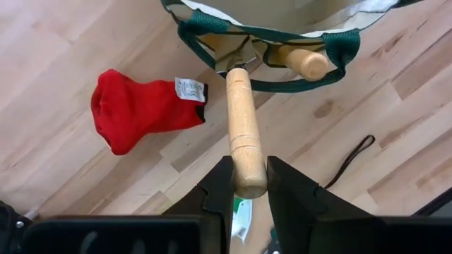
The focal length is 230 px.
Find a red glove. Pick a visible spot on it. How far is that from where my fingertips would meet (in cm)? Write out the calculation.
Where the fingertips would meet: at (248, 169), depth ≈ 11.0 cm
Red glove: at (137, 109), depth ≈ 26.0 cm
Forward = object depth - fingertip depth = 26.0 - 11.0 = 15.0 cm
Right of the fingertips ≈ -11.3 cm
Down from the fingertips ≈ -4.1 cm
Distance = √(forward² + right² + down²) = √(15.0² + (-11.3)² + (-4.1)²) = 19.2 cm
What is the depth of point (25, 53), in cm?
29.4
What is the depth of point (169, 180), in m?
0.348
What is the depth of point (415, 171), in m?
0.373
